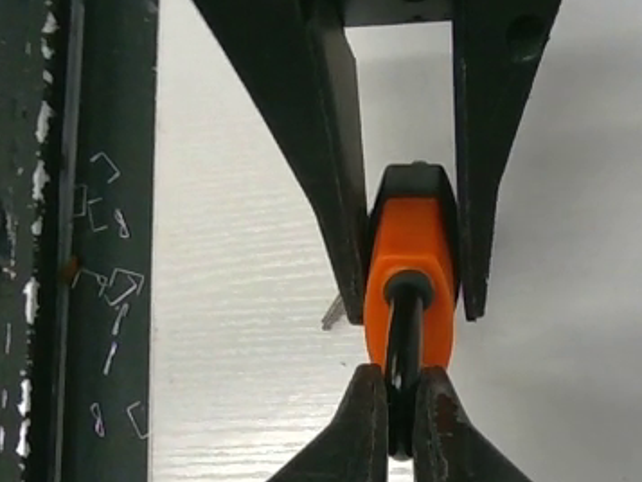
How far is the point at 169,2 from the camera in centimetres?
29.3

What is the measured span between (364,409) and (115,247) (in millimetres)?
195

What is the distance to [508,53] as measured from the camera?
129mm

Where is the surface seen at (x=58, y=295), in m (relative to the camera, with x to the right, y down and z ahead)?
(-0.099, 0.021, 0.280)

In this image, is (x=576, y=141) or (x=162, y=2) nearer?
(x=576, y=141)

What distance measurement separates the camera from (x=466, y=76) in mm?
134

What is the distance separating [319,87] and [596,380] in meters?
0.138

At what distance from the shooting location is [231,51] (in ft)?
0.431

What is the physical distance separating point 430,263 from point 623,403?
4.15 inches

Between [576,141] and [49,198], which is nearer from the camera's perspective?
[576,141]

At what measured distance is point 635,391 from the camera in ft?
0.691

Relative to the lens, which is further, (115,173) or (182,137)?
(115,173)

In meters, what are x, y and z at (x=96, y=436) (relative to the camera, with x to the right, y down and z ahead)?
(-0.082, 0.073, 0.267)

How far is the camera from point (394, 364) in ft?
0.437

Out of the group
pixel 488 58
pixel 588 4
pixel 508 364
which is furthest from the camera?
pixel 588 4

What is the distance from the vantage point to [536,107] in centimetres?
24.5

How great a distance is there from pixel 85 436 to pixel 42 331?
4.2 centimetres

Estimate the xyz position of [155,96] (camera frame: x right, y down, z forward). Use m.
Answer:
(-0.066, -0.058, 0.299)

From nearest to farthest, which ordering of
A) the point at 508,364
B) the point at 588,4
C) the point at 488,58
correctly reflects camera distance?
the point at 488,58, the point at 508,364, the point at 588,4

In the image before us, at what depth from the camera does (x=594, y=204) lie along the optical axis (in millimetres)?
230

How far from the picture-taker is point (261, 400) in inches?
9.39

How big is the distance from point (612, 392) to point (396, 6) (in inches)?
5.27

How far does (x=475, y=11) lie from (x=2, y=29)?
24.3cm
